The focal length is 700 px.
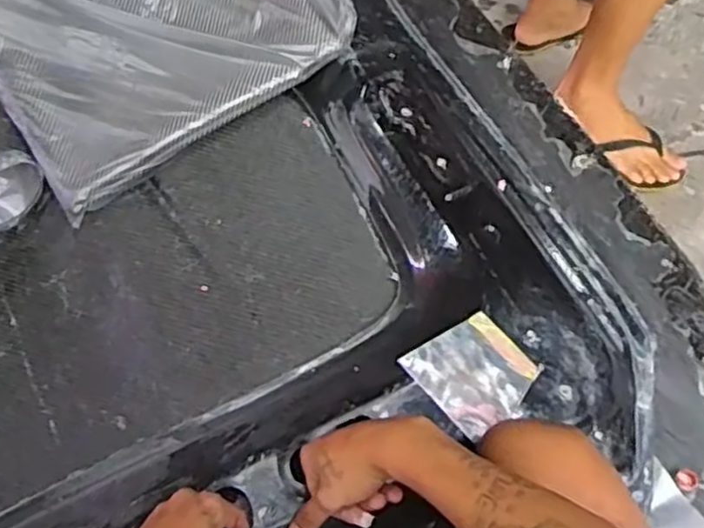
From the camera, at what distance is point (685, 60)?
4.550 feet

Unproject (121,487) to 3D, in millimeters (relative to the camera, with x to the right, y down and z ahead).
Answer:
(-211, 202, 629)

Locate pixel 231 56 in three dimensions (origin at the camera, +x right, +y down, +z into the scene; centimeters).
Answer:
(-13.7, -23.3, 76.6)

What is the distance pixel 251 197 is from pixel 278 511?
0.342m

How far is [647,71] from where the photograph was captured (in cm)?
136.8

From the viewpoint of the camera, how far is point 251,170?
80.0 centimetres

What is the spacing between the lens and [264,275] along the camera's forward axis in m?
0.755

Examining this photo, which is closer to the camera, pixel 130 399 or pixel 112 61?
pixel 130 399

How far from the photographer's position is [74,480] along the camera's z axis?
648 mm

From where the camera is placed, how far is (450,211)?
75.2 centimetres

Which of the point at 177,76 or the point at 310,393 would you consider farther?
the point at 177,76

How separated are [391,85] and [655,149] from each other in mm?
615

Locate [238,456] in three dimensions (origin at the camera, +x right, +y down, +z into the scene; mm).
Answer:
(-105, 173, 633)

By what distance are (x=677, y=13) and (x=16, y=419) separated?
145.0 centimetres

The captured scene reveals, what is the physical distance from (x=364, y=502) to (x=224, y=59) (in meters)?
0.483

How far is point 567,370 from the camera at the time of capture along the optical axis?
70.3 cm

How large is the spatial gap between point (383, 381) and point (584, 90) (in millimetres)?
736

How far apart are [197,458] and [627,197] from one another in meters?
0.508

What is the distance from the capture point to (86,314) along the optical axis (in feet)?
2.437

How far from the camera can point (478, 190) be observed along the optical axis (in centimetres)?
75.3
